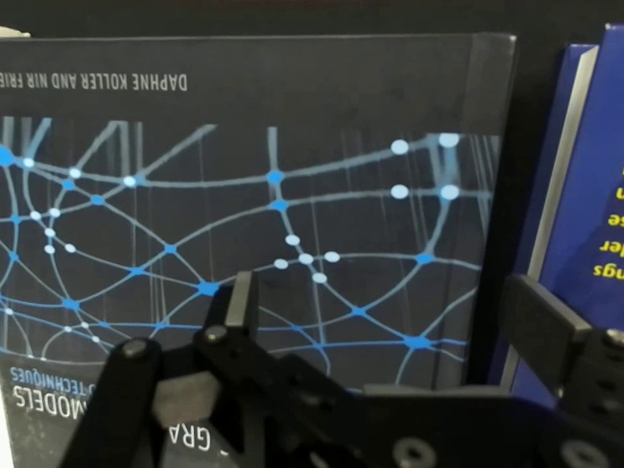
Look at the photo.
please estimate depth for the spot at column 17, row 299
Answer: Roughly 19.2 centimeters.
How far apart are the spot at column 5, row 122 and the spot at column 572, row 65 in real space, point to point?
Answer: Roughly 20.6 centimeters.
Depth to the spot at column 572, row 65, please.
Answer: Roughly 14.7 centimeters.
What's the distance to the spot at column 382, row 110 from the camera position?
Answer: Roughly 13.8 centimeters.
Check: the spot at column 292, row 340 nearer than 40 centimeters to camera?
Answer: Yes.
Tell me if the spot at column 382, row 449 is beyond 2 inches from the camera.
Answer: Yes.
